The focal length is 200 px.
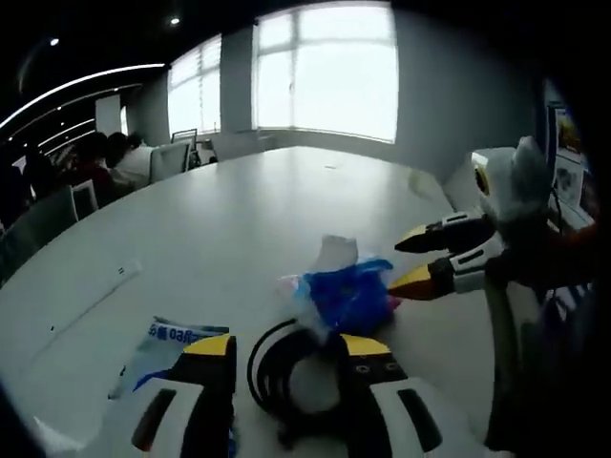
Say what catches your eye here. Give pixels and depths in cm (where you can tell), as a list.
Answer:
- white table (258, 205): 47.6 cm
- thin white strip (122, 273)
- coiled black cable (277, 367)
- blue plastic tissue pack (348, 294): 17.8 cm
- flat white-and-blue packet (170, 345): 17.2 cm

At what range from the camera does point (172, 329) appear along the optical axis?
195mm

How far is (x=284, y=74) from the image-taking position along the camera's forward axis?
5.322 feet

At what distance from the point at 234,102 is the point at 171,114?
177.1 centimetres

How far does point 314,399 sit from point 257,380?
5.9 centimetres

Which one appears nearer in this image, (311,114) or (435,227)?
(435,227)

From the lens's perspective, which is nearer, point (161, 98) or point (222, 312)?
point (222, 312)

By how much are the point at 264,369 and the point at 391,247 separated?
0.287 m

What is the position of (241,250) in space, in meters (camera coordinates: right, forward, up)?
(-0.098, 0.332, -0.014)

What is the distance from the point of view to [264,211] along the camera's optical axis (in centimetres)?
45.1

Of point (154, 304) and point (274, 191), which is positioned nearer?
point (154, 304)

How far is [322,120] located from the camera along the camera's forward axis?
1796 millimetres

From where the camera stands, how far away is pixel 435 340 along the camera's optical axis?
7.21 inches

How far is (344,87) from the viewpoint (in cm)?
146.2

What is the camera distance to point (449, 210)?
539 mm

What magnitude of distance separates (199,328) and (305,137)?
7.002 ft

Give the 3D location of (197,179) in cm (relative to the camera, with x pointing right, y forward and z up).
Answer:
(-40.5, 70.5, 24.7)

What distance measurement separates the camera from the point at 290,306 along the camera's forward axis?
24.0 centimetres
